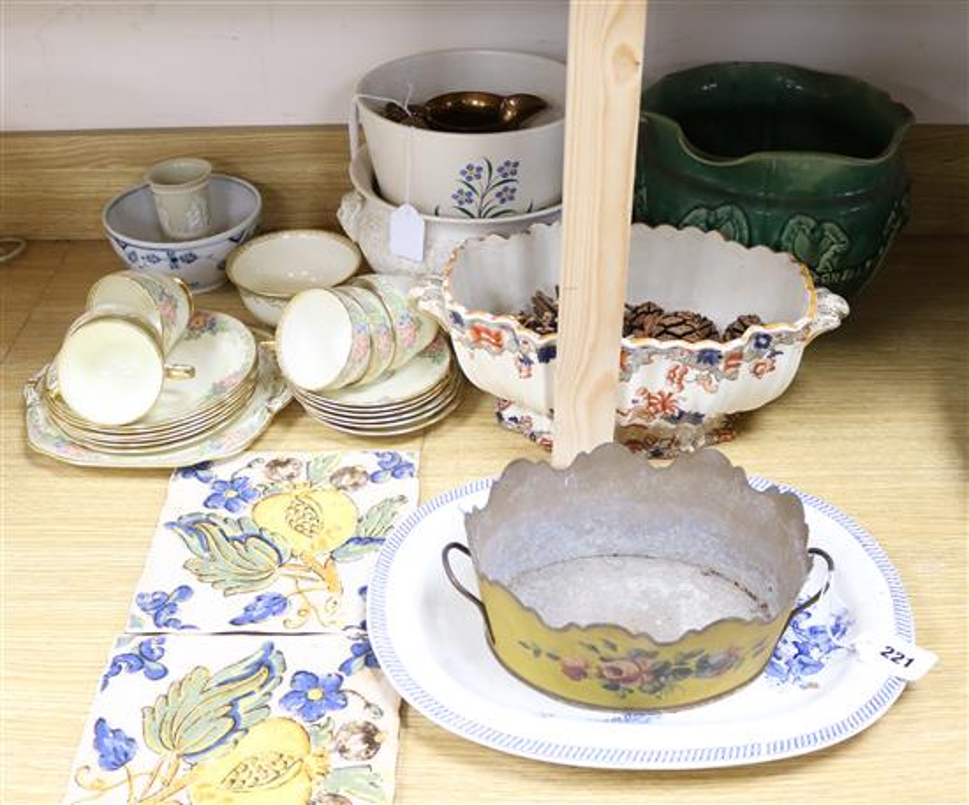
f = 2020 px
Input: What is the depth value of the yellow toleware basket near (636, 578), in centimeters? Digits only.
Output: 170.2
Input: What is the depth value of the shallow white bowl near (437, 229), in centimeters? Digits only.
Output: 197.0
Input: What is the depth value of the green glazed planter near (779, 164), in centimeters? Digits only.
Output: 185.5
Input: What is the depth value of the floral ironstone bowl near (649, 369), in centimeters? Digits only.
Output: 177.5
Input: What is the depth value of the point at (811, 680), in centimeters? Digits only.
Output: 162.4
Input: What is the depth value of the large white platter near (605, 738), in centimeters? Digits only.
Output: 156.9
